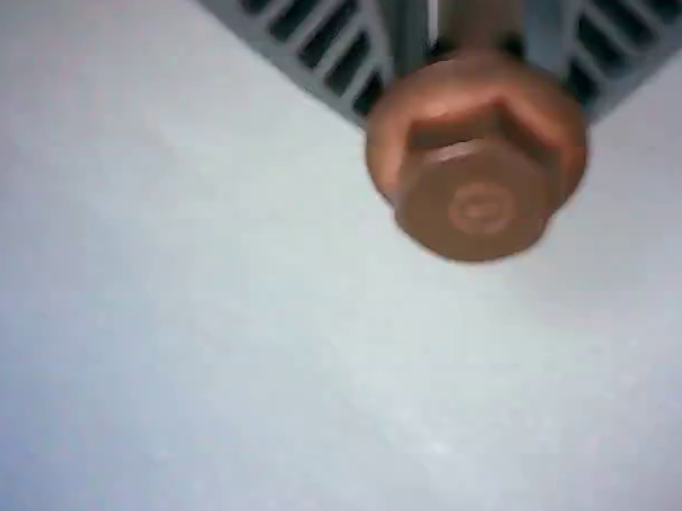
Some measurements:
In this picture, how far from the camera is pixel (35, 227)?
It's 14.4 cm away.
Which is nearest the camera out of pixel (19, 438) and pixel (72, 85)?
Looks like pixel (72, 85).
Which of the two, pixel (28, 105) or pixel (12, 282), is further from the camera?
Pixel (12, 282) is further.
